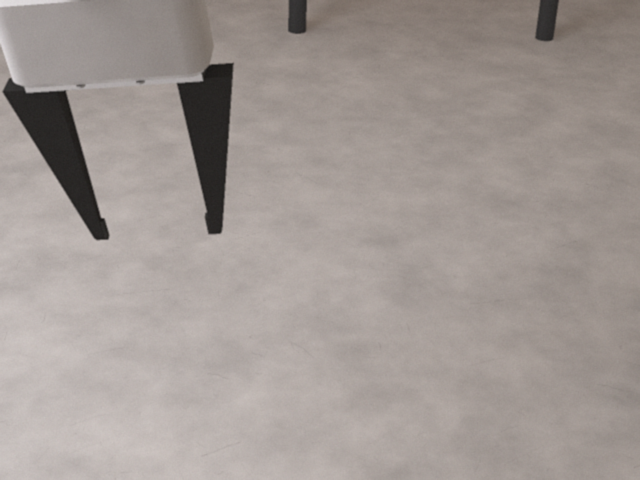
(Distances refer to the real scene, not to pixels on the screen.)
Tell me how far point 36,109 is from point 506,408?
1.472ft

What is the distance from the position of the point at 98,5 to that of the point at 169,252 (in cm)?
51.6

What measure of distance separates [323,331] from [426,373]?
0.341 feet

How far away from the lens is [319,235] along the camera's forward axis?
3.571 ft

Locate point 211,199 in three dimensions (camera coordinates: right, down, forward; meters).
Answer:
(-0.067, -0.025, 0.655)

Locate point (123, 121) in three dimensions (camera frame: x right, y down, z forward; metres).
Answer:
(-0.244, -0.147, 1.320)

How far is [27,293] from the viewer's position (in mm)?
980

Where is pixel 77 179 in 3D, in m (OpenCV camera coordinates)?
(-0.148, -0.037, 0.648)

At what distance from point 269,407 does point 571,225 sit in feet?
1.433

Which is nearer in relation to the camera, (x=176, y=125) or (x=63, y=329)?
(x=63, y=329)

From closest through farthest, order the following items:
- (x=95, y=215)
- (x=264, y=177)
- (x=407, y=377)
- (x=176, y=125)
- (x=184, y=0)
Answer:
1. (x=184, y=0)
2. (x=95, y=215)
3. (x=407, y=377)
4. (x=264, y=177)
5. (x=176, y=125)

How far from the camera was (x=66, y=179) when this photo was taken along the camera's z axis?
64.9 cm

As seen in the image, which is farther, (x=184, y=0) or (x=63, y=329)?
(x=63, y=329)

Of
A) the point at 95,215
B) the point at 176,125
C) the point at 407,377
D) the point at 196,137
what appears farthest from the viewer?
the point at 176,125

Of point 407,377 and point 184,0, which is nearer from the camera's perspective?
point 184,0

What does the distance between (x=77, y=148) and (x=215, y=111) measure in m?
0.091

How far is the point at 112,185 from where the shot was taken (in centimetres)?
117.1

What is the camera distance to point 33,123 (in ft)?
2.036

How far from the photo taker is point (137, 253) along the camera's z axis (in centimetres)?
104.7

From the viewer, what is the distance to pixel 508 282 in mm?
1021

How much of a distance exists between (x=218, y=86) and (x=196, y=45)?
0.112ft

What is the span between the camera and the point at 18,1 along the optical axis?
557 mm

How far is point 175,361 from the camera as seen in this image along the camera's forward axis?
0.897 meters
